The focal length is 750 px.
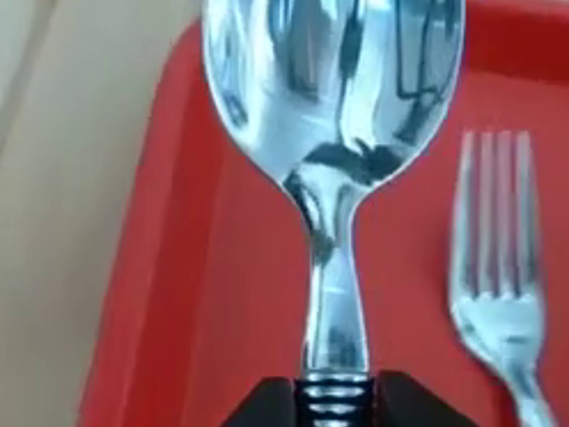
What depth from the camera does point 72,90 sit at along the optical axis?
237mm

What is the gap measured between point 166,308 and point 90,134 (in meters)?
0.076

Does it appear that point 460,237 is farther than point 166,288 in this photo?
Yes

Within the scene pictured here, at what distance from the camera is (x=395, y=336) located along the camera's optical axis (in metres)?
0.197

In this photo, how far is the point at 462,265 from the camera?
0.211m

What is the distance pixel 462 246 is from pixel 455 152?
3.8 centimetres

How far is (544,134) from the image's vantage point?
0.823 feet

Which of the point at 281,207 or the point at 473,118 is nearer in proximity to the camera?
the point at 281,207

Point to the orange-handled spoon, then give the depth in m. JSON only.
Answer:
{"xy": [338, 1], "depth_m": 0.111}

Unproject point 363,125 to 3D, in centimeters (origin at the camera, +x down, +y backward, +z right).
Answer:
(-1.3, -11.0, 1.1)

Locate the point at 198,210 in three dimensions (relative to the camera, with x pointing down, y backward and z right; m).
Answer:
(-0.001, -0.201, -0.023)

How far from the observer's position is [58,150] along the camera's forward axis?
222 mm

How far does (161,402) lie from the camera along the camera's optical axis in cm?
16.7

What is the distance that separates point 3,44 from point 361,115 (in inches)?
6.89

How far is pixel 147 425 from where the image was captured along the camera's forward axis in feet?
0.524

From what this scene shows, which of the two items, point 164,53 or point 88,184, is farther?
point 164,53

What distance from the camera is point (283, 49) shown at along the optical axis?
0.359 ft

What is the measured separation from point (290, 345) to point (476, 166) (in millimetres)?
88
